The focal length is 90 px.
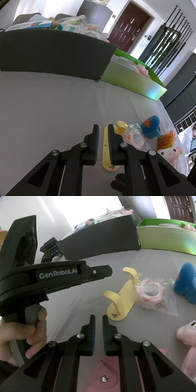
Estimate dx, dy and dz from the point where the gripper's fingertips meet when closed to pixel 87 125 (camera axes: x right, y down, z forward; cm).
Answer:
(-2.7, 0.9, 3.2)

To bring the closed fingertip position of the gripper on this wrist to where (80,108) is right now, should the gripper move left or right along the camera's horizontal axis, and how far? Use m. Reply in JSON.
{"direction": "left", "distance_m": 0.042}

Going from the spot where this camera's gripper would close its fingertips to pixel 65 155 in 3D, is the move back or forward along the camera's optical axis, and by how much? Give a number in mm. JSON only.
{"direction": "back", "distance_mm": 62}

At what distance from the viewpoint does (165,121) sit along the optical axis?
27.2cm

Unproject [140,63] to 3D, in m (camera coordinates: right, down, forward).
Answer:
(0.212, -0.176, 0.408)

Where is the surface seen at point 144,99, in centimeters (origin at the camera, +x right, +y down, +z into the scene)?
(16.8, 0.6, 30.3)

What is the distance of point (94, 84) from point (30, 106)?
167 millimetres

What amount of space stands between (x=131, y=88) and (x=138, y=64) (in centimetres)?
19.6

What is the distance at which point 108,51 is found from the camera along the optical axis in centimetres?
19.8

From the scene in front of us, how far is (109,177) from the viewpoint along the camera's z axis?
10.6 centimetres

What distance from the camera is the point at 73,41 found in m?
0.164

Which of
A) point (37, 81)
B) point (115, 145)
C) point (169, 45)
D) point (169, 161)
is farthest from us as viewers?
point (169, 45)

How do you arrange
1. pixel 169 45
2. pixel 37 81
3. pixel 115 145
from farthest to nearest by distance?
1. pixel 169 45
2. pixel 37 81
3. pixel 115 145

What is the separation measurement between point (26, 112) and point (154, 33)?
11.566 feet

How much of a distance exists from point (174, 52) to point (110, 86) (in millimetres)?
2393

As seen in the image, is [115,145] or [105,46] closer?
[115,145]

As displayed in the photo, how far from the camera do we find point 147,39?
7.483 feet

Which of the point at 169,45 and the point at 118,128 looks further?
the point at 169,45

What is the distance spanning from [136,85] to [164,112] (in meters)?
0.190

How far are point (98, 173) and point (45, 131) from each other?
0.105 m

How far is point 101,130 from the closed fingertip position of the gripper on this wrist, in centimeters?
4.0

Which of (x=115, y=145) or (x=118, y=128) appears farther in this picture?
(x=118, y=128)

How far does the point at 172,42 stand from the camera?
1.277 metres

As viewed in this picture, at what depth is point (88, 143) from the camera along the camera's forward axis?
0.082 m

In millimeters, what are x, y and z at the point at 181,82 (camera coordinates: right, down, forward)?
(1862, -386, 1428)

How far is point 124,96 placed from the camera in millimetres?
267

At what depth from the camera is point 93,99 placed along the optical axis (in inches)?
8.33
